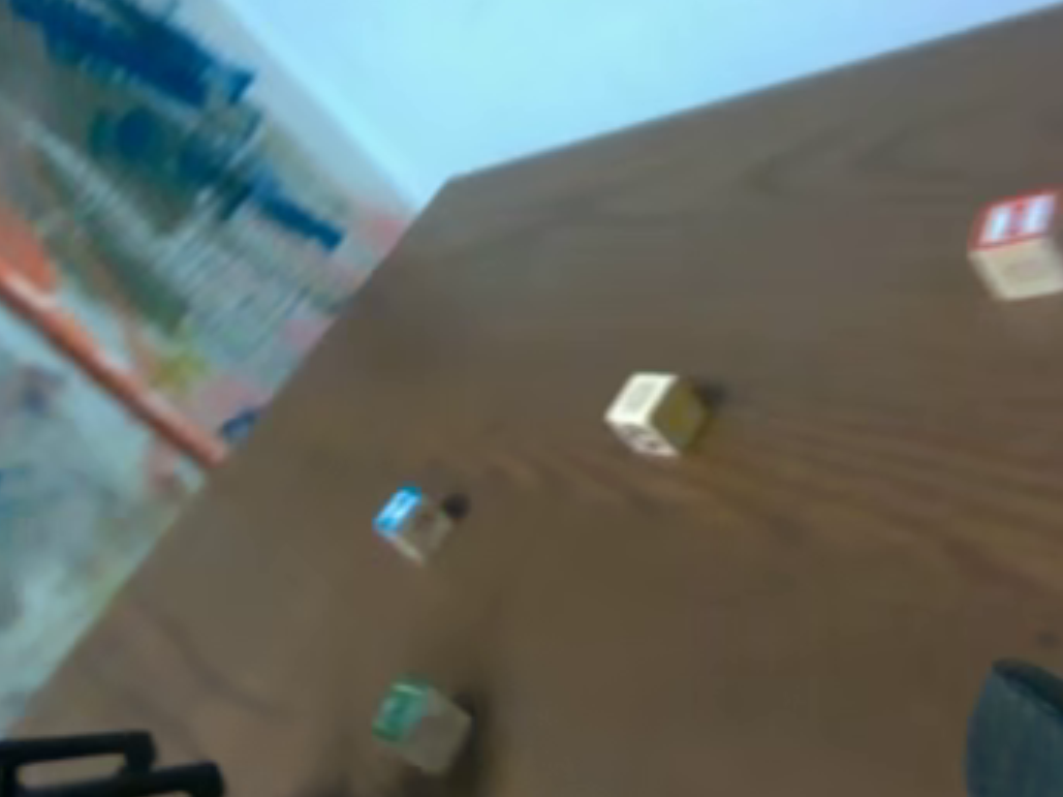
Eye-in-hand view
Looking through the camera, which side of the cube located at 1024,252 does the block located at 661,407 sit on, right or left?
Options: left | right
left
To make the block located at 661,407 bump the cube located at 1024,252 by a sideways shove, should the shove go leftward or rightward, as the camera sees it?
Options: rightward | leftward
rightward
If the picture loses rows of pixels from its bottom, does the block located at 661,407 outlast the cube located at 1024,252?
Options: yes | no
no
